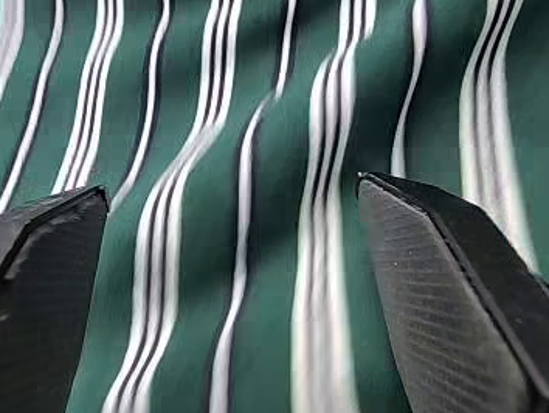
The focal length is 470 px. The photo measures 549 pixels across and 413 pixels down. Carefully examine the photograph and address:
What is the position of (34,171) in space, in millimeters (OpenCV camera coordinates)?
(-85, -12, 156)

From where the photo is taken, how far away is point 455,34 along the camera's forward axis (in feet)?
0.411

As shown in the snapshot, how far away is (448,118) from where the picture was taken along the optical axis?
0.411ft

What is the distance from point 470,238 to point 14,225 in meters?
0.066

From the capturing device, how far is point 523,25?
4.95 inches

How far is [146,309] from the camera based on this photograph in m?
0.122

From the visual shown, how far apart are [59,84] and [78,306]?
110 mm

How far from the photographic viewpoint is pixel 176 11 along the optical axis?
0.154 m

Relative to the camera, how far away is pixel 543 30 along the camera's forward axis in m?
0.126

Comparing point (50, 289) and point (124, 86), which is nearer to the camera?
point (50, 289)

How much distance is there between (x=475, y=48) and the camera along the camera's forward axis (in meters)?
0.125

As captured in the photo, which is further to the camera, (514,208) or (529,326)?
(514,208)

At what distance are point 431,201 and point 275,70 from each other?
3.08 inches

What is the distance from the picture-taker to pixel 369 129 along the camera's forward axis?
0.125 meters

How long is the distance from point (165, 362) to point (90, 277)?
0.040 metres

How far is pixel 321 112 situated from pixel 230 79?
36mm

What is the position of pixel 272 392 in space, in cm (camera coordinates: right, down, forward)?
(-0.1, 4.2, 11.2)

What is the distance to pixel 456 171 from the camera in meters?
0.123

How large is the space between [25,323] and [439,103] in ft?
0.354

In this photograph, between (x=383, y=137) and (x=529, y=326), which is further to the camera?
(x=383, y=137)

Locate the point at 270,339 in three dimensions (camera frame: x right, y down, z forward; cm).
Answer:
(-0.1, 3.2, 11.6)
